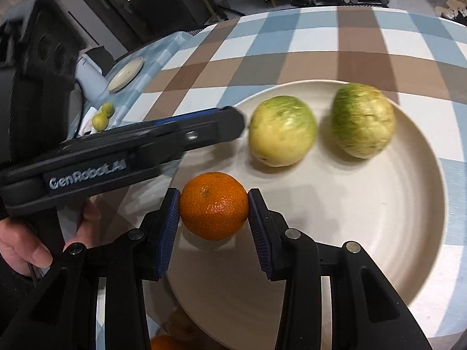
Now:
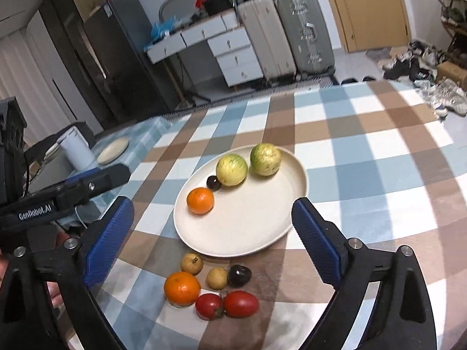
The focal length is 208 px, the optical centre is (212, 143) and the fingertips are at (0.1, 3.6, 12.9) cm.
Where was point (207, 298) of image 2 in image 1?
out of view
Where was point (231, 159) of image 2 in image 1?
[280, 110]
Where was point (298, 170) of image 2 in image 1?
[418, 156]
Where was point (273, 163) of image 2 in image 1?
[385, 139]
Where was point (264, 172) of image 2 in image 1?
[359, 152]
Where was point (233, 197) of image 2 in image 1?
[281, 192]
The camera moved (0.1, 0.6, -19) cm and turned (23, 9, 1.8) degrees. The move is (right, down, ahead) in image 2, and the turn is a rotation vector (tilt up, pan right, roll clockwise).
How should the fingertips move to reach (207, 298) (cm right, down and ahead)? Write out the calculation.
Match in image 1: out of view, so can't triangulate
Depth ≈ 17.6 cm
Right of the camera ≈ -0.5 cm
Down from the camera ≈ 16.5 cm
From the fingertips = (right, down, depth) - fingertips = (-0.5, 16.5, 17.6) - (0.1, 3.6, 12.9) = (-0.6, 12.9, 4.7) cm
Is that point where the fingertips would close? no
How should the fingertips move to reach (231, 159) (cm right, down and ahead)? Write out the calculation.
Match in image 1: (280, 110)
Lens distortion: small
Without the rotation = (280, 110) rotated by (-23, -9, -1.8) degrees = (246, 193)
Shift in y = 193 - 159 = 34 px
Pixels from centre = 193 - 143 = 50 px
Depth = (focal length * move down - pixels from centre * move ahead) / shift = (208 * 0.6 - 50 * (-19)) / 34 = (124.8 - (-950)) / 34 = 1074.8 / 34 = 31.6 cm
Right of the camera = (x - centre x) * depth / focal length = (231 - 212) * 31.6 / 208 = 2.9 cm
Down from the camera = (y - centre y) * depth / focal length = (159 - 143) * 31.6 / 208 = 2.4 cm
From the fingertips = (right, down, depth) - fingertips = (2.9, 2.4, 31.6) - (0.1, 3.6, 12.9) = (2.8, -1.2, 18.7) cm
Is that point where the fingertips would close? no
